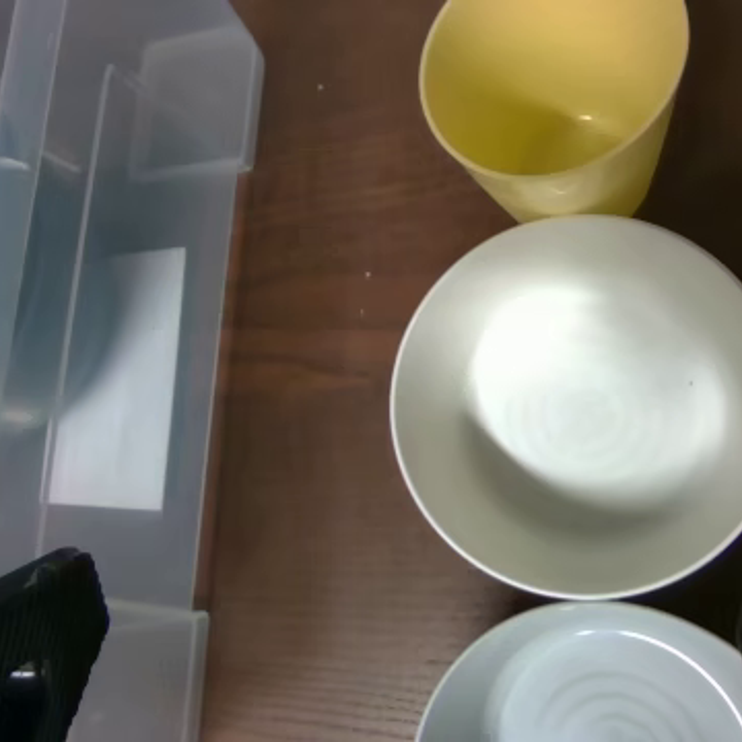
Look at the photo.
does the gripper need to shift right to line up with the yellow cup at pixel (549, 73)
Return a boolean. true
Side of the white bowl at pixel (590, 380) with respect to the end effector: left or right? right
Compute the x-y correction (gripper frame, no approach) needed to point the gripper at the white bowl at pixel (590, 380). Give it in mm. right 65, down 36
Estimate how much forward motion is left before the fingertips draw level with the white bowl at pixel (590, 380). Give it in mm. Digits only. 152
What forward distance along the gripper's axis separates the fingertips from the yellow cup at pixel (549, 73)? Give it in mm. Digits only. 193
